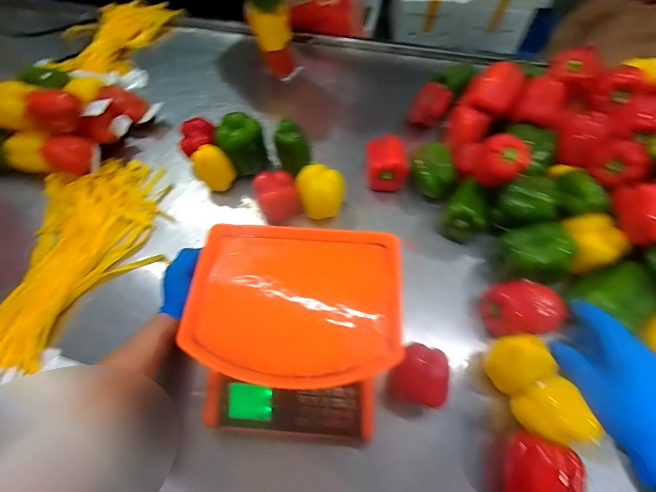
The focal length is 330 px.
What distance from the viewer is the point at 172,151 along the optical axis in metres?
0.740

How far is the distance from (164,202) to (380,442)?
594 millimetres

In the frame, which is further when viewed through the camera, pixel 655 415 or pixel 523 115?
pixel 523 115

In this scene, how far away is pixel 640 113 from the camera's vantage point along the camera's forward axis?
22.12 inches

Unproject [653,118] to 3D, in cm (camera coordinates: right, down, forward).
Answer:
(54.5, -21.3, 55.2)

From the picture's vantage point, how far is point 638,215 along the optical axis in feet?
1.605

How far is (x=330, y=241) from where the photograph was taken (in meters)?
0.506

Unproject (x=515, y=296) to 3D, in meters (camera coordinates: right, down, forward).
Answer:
(0.284, 0.076, 0.499)

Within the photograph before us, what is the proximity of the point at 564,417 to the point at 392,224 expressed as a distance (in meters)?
0.407

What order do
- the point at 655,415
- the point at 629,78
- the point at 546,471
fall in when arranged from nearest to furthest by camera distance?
the point at 655,415 → the point at 546,471 → the point at 629,78

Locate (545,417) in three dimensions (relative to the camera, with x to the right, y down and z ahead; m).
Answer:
(0.287, 0.226, 0.435)

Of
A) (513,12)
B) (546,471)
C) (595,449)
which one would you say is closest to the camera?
(546,471)

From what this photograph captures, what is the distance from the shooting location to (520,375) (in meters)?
0.458

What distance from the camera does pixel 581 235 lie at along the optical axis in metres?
0.537

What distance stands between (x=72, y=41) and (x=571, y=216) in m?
1.361

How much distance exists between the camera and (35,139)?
2.150 feet

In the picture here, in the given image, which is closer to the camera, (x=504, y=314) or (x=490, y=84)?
(x=504, y=314)

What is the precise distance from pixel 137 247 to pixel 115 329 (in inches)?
6.05

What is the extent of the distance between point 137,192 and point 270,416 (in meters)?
0.522

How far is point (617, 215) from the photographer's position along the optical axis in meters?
0.507

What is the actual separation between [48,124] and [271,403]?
26.86 inches

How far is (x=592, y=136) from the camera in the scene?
588mm

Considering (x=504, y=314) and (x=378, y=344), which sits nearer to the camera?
(x=378, y=344)
